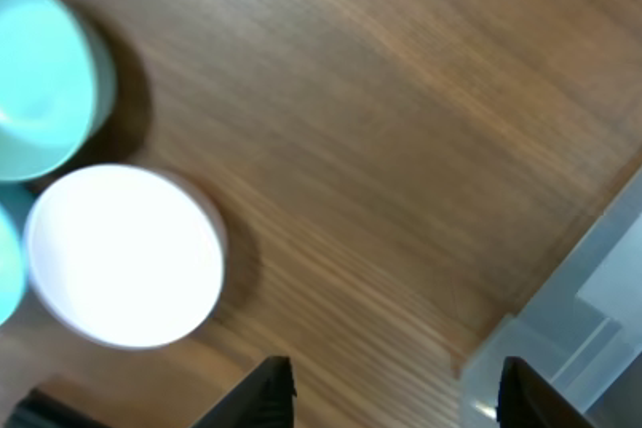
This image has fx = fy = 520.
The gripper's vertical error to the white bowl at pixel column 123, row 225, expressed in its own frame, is 9 cm down.
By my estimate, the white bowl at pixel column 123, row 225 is 33 cm from the camera.
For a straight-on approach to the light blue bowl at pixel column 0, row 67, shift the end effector 25 cm to the left and 0 cm up.
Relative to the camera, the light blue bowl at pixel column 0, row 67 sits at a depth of 33 cm.
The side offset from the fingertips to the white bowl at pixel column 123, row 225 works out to 17 cm to the left.
